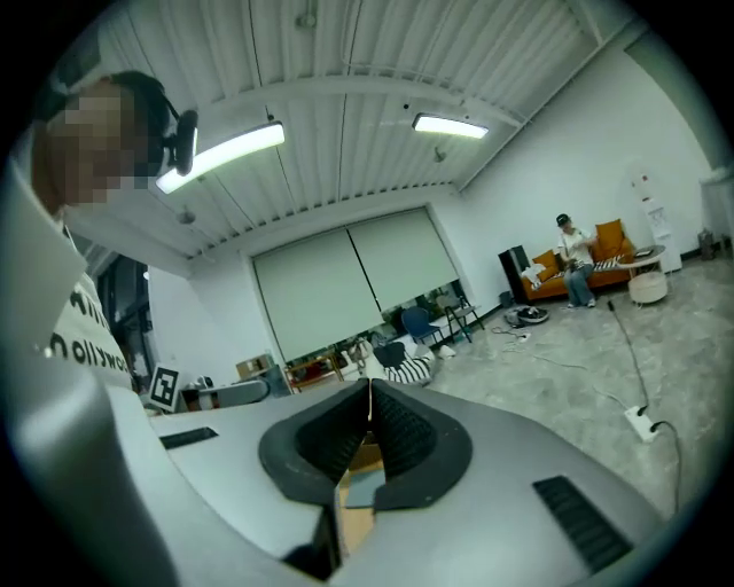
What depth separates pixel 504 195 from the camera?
257.5 centimetres

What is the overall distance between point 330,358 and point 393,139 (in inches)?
125.33

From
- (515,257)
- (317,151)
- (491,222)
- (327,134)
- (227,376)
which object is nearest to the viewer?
(327,134)

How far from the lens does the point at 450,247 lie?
323.4 centimetres

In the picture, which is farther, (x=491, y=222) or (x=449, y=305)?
(x=491, y=222)

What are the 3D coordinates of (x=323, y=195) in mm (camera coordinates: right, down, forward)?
(-718, -1588, 2545)

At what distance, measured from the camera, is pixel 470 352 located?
80.87 inches

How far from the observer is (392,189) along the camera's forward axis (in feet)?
10.031

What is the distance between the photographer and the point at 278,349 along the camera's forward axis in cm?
257.4

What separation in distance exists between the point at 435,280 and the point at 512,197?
2238 mm

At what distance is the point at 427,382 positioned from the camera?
1770 mm

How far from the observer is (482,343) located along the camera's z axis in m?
2.141

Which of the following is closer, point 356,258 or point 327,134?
point 327,134

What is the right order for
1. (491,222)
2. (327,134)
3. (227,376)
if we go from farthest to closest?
(491,222)
(227,376)
(327,134)

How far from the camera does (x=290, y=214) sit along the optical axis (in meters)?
2.681

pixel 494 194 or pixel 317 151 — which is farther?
pixel 494 194

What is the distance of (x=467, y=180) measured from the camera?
3.065m

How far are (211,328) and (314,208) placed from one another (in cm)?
273.3

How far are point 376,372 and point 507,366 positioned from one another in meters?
1.519

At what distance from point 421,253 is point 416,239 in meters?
0.327

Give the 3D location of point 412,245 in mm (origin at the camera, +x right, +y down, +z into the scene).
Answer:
(870, -926, 3274)

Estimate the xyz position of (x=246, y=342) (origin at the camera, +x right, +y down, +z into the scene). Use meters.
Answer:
(-1.952, 0.791, 2.368)

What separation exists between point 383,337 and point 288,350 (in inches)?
62.55
